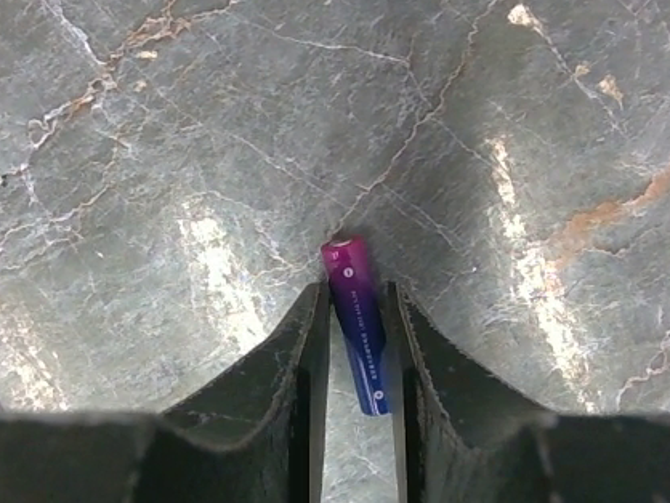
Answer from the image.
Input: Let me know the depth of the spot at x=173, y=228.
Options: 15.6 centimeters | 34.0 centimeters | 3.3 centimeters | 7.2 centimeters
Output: 15.6 centimeters
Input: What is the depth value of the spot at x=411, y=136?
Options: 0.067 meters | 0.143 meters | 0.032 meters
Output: 0.143 meters
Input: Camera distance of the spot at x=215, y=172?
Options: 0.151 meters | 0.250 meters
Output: 0.151 meters
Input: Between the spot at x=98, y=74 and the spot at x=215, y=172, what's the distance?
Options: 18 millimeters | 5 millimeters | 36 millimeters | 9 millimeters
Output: 36 millimeters
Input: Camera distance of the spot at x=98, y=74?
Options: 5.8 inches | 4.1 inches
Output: 5.8 inches
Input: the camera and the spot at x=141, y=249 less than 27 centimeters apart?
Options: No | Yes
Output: Yes
